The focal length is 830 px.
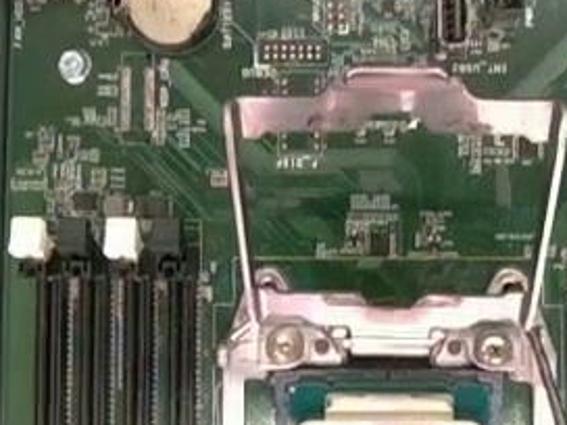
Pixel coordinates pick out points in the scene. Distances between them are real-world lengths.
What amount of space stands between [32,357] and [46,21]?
0.258 feet

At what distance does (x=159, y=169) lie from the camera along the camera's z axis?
19.7 centimetres

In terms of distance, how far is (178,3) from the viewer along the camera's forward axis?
18.9 cm

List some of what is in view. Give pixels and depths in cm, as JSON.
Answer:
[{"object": "cpu", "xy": [355, 413], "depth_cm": 18.4}]

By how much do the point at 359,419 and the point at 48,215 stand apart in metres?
0.09

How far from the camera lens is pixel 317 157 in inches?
7.56

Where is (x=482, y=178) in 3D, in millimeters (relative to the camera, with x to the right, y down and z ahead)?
(46, -8, 188)

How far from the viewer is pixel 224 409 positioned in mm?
194

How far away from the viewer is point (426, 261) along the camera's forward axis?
0.622 feet

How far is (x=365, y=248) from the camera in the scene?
0.19m

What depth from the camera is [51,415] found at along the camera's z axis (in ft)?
0.65

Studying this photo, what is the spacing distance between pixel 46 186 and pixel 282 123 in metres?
0.06

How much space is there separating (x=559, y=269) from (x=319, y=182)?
0.06 metres

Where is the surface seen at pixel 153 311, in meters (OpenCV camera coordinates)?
(-0.029, 0.022, 0.195)

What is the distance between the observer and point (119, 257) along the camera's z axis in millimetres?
182
